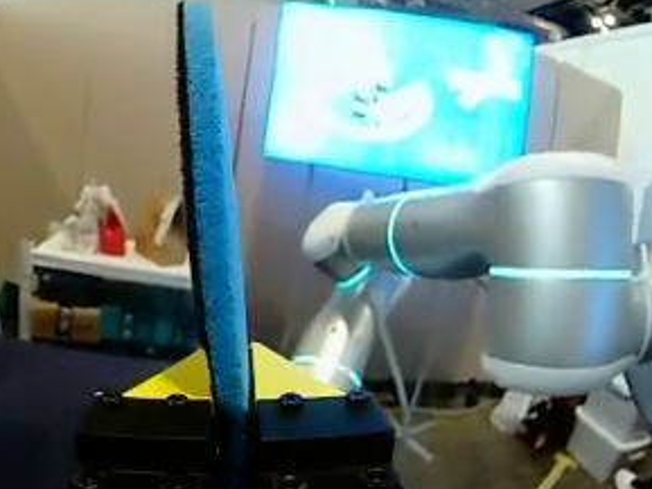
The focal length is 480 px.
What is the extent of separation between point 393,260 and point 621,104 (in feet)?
9.81

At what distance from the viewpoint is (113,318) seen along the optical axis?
1754mm

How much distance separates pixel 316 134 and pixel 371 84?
291 mm

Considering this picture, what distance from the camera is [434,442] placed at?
2136mm

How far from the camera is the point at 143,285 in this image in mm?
1790

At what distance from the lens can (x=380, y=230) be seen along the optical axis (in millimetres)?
550

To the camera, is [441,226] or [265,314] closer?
[441,226]

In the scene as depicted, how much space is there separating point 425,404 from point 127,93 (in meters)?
2.26

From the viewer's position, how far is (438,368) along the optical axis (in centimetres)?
256.8

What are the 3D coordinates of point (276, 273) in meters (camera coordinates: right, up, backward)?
(-0.235, -0.142, -2.293)

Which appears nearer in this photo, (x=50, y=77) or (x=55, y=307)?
(x=55, y=307)

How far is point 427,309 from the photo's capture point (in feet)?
8.00

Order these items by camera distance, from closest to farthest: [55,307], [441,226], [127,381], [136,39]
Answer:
[441,226] < [127,381] < [55,307] < [136,39]

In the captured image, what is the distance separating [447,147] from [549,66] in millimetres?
1026

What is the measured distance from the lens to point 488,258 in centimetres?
37.5

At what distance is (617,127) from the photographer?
2.62 meters

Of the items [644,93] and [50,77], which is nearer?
[50,77]

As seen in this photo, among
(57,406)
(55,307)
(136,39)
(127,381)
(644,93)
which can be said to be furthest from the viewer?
(644,93)

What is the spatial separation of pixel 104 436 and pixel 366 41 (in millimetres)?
1836

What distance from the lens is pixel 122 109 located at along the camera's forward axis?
2.10m

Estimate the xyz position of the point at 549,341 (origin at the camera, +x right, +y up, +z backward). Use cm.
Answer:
(16.2, -7.4, -31.4)

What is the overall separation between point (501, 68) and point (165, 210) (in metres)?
1.43

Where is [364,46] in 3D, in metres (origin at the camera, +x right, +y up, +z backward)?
(0.166, 0.749, -1.718)
